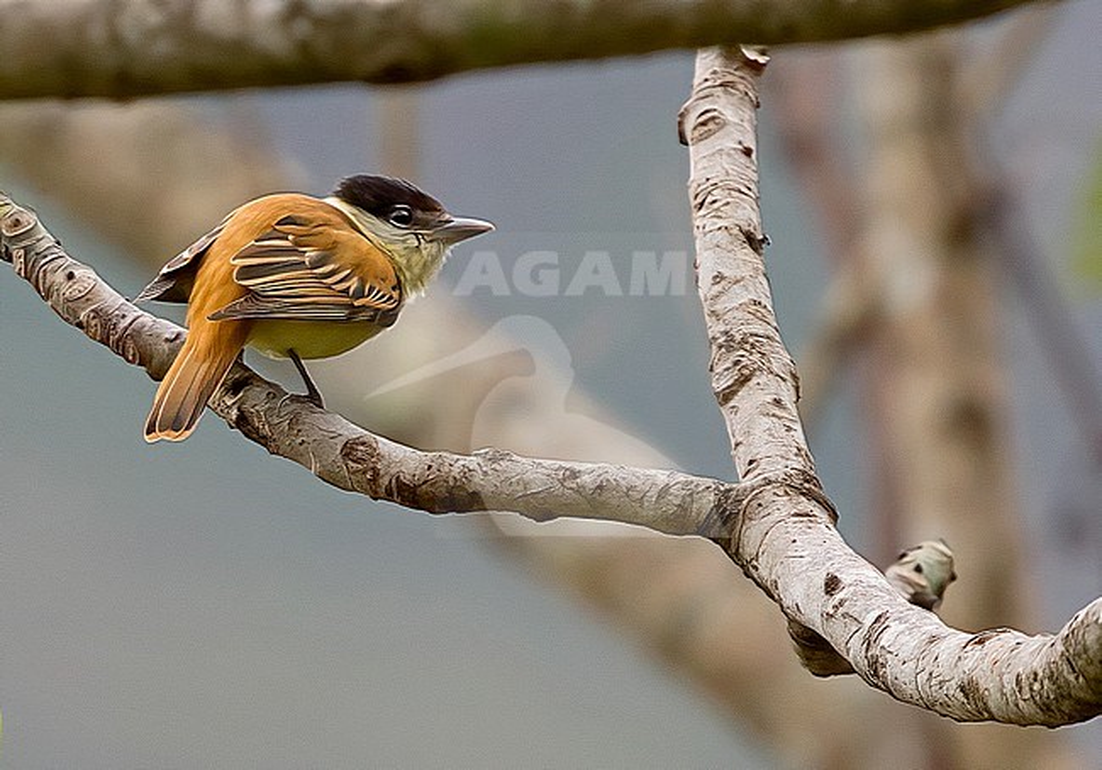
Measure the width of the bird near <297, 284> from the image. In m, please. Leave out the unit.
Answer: 0.055
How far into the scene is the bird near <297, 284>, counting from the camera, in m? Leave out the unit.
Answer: 0.814
